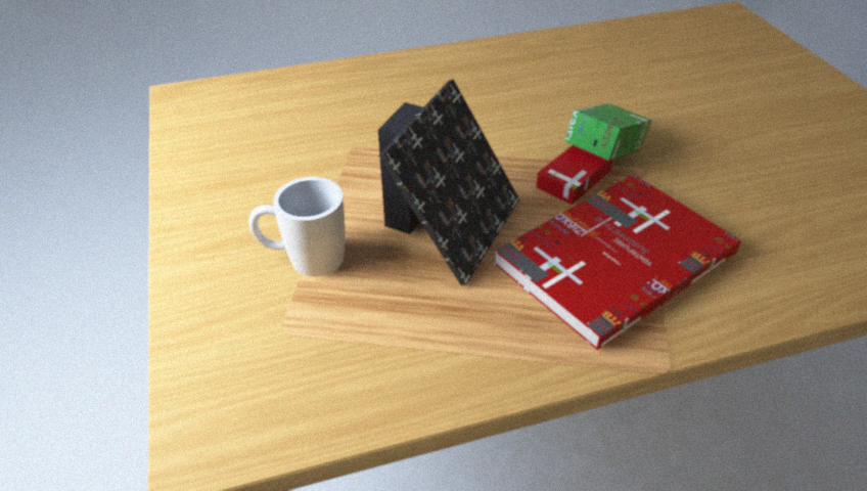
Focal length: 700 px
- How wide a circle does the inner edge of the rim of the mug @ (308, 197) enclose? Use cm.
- 6 centimeters
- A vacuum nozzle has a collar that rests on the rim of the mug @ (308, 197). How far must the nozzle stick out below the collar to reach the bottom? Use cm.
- 9 centimeters
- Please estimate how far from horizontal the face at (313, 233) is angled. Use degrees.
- 88 degrees
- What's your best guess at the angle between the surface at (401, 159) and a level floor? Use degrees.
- 57 degrees
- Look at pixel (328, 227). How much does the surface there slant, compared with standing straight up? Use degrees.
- 2 degrees
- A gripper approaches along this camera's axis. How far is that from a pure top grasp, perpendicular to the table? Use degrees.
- 47 degrees
